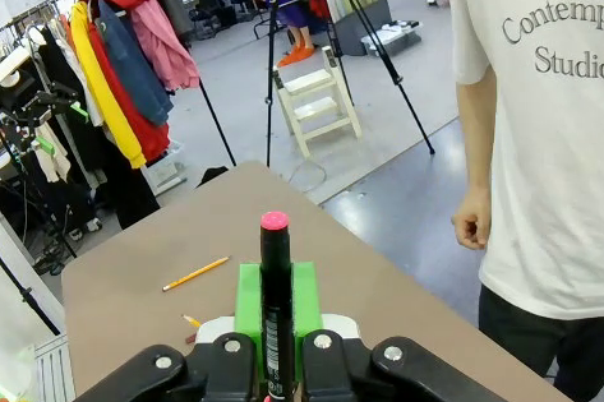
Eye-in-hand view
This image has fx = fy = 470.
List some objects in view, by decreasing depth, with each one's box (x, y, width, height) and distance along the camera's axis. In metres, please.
- white step stool: [273, 46, 88, 112], 2.937 m
- red jacket: [88, 20, 82, 142], 2.078 m
- yellow shirt: [72, 3, 75, 165], 1.989 m
- blue denim shirt: [98, 0, 74, 126], 1.943 m

